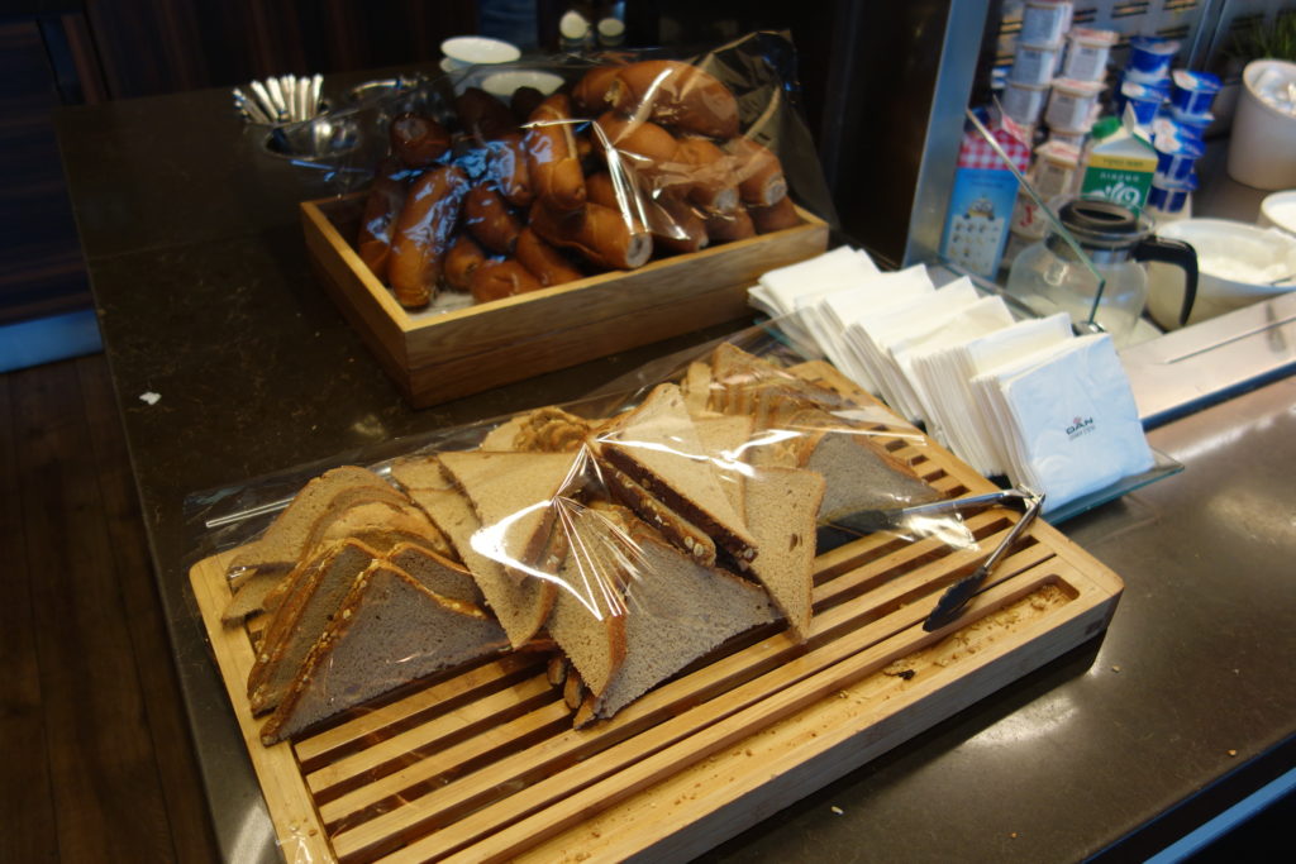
What depth does the camera see the pretzel roll at pixel <424, 234> at? Reply in plain English.
=> Somewhere near 40.6 inches.
Planning a pinch grasp on the coffee carafe: how wide is it? Reply in plain English.
=> Probably around 6.0 inches.
Any idea how wide the pretzel roll at pixel <424, 234> is? Reply in plain English.
=> Around 1.7 inches, I'd say.
Compute the norm of the vector from the pretzel roll at pixel <424, 234> to the wooden serving tray at pixel <542, 313>. Reply in plain English.
=> They're about 4.5 inches apart.
the light brown bread slice at pixel <381, 649> or the wooden serving tray at pixel <542, 313> nearer to camera
Reply in plain English.
=> Pretty sure it's the light brown bread slice.
What's the biggest dimension of the wooden serving tray at pixel <542, 313>? Reply in plain English.
=> Estimated 15.0 inches.
